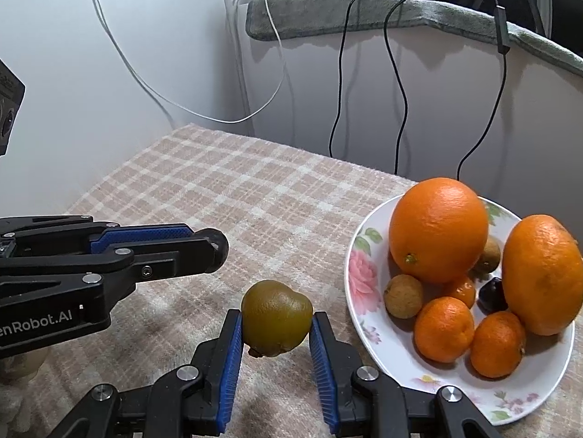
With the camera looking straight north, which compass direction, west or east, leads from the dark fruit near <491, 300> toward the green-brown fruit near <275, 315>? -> West
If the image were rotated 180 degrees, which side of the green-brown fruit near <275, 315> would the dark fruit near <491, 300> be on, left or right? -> Left
